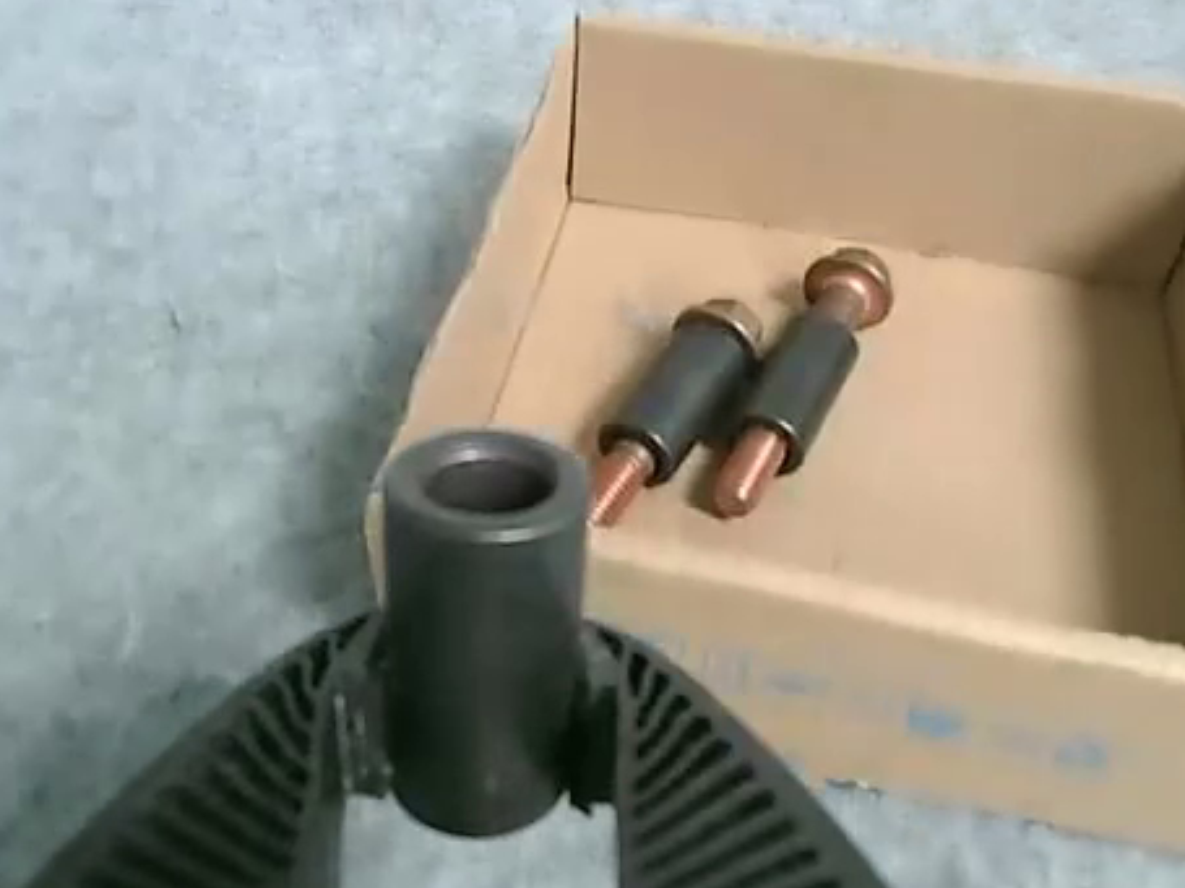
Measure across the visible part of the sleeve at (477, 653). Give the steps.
Actual span ≈ 4.1 cm
Endpoints: (477, 428), (477, 837)
Span in pixels = 837 - 428 = 409 px
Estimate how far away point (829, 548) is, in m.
0.232
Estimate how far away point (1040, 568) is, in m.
0.230
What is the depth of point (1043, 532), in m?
0.236
